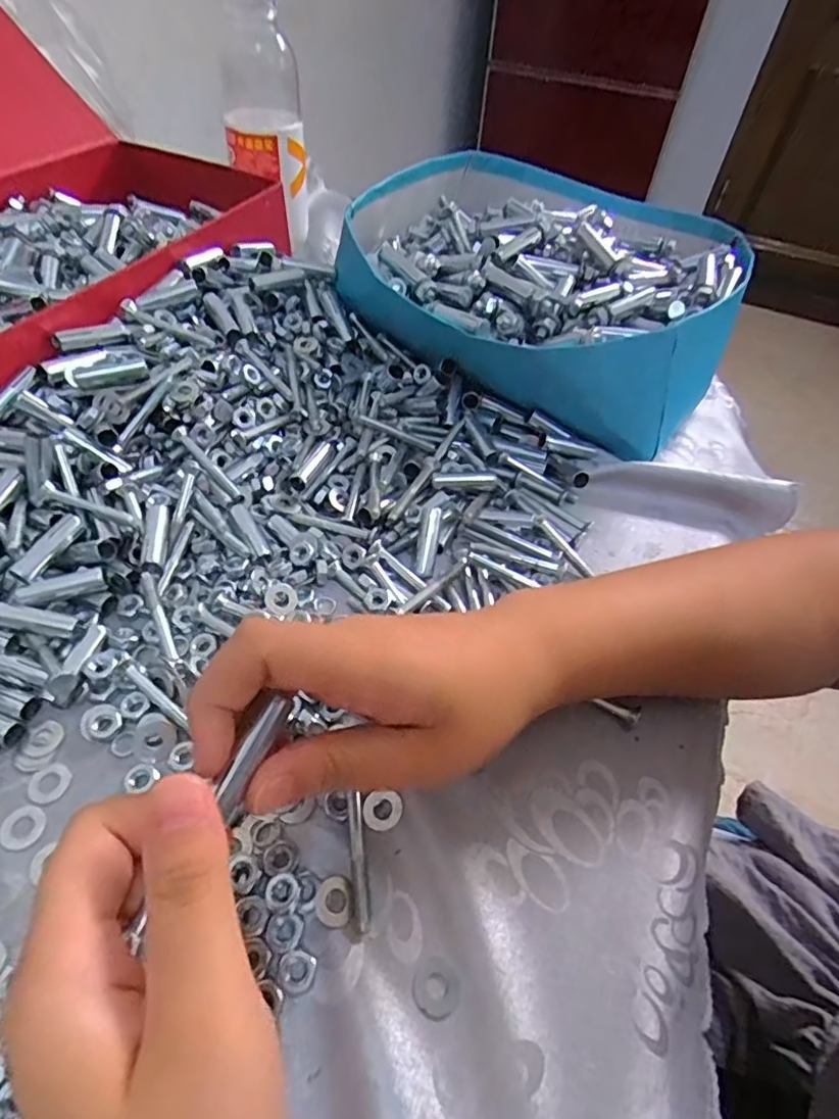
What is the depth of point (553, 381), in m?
0.407
